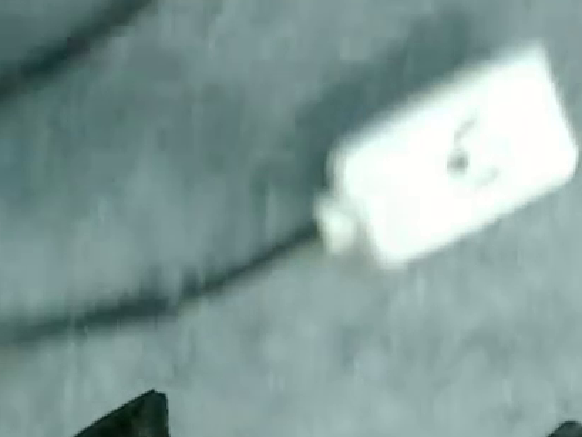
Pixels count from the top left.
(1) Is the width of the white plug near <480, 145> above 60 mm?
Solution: No.
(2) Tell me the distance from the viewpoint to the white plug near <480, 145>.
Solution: 14.2 cm.
